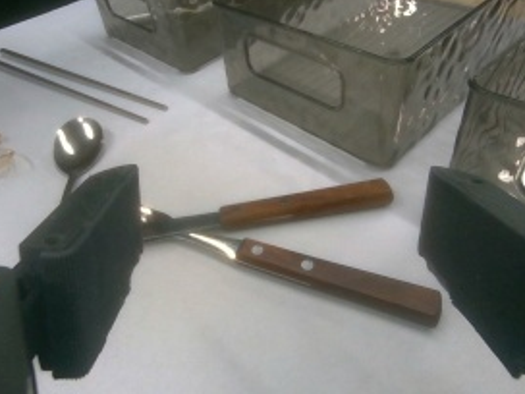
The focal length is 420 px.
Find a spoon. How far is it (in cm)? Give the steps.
Location: (74, 141)
Endpoints: (55, 158), (95, 158)
Span in pixels = 95 − 55 = 40 px
Actual span ≈ 2.9 cm
Distance from the camera = focal length × actual span ÷ span in pixels = 420 × 2.9 ÷ 40 = 30.4 cm
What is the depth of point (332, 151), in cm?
27.9
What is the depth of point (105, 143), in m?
0.31
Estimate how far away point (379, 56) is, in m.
0.21
